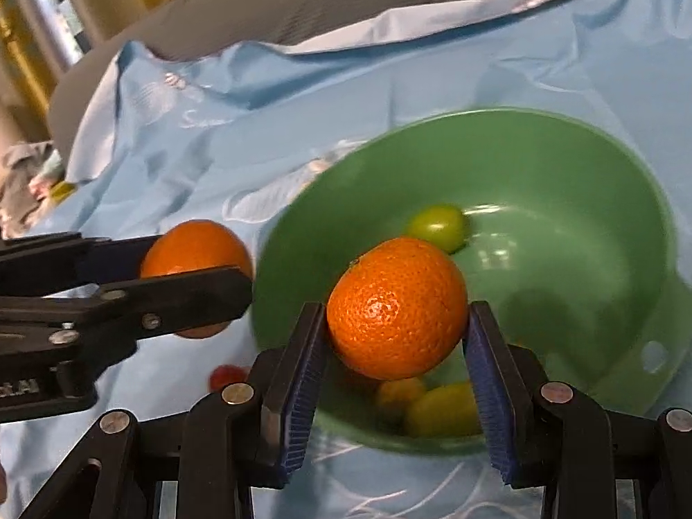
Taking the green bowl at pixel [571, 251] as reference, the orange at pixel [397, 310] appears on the left side in the photo.
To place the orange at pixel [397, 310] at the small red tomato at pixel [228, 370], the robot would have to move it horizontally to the left in the image.
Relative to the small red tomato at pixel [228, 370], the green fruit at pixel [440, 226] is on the right in the image.
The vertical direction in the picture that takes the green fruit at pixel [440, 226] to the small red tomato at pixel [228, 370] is down.
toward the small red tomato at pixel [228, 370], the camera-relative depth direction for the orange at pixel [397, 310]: farther
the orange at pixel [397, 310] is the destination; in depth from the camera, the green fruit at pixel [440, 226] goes closer
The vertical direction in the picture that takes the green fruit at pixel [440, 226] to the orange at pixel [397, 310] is down.
